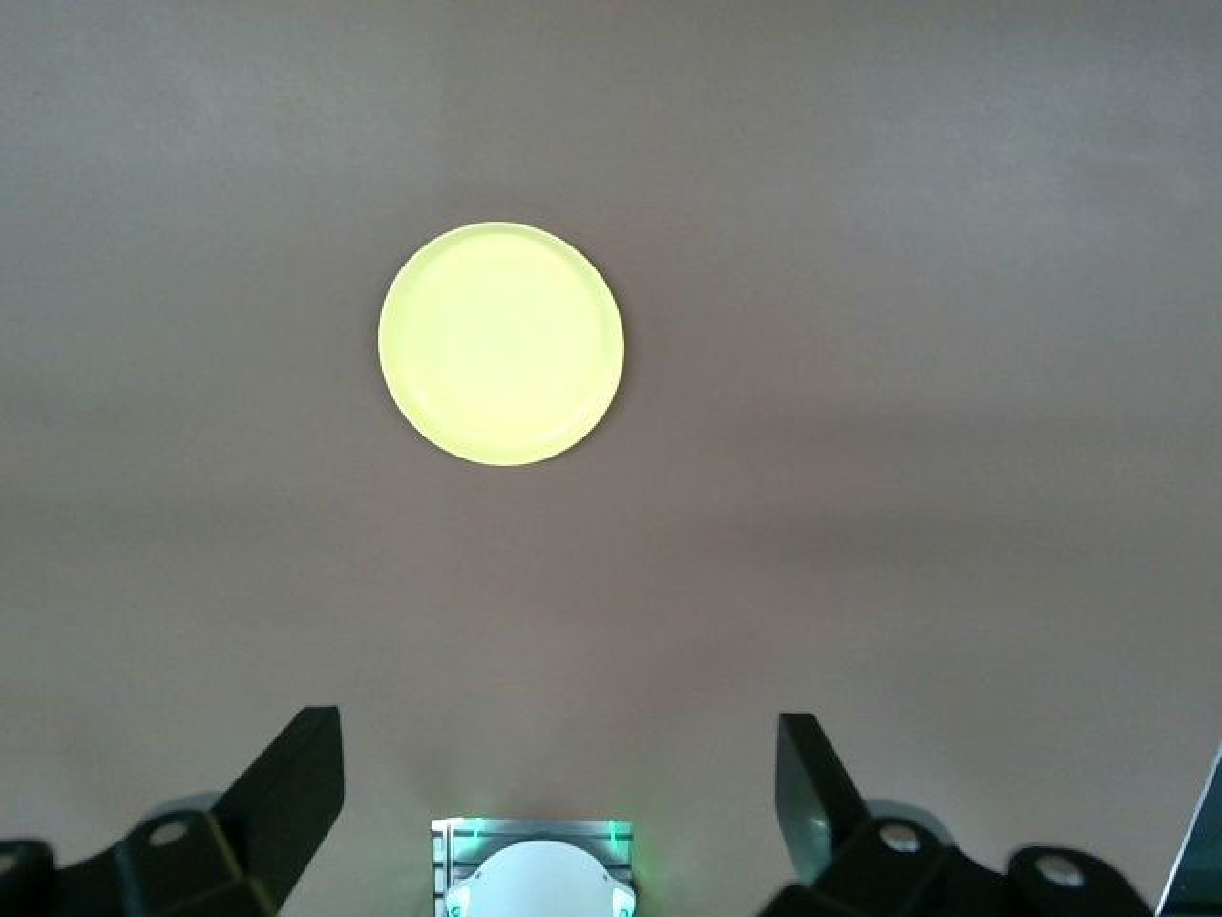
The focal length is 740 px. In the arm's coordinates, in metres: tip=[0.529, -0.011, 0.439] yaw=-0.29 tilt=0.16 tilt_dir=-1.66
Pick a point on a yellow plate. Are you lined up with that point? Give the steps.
Yellow plate: at (499, 333)
Spot straight below the gripper: (578, 386)
Offset right in the picture ≈ -0.061 m
Offset up in the picture ≈ 0.042 m
Picture right, in the arm's axes = (cos(yaw), sin(yaw)) = (cos(-0.29), sin(-0.29)) = (0.958, -0.286)
Picture up, in the arm's axes = (-sin(yaw), cos(yaw)) = (0.286, 0.958)
Move = offset right × picture right + offset up × picture up = -0.061 × (0.958, -0.286) + 0.042 × (0.286, 0.958) = (-0.046, 0.058) m
Target = tip + move = (0.529, -0.011) + (-0.046, 0.058) = (0.483, 0.047) m
Distance to move = √((-0.046)² + 0.058²) = 0.074 m
Lined up (within 0.02 m)? 0.074 ≥ 0.02, so no
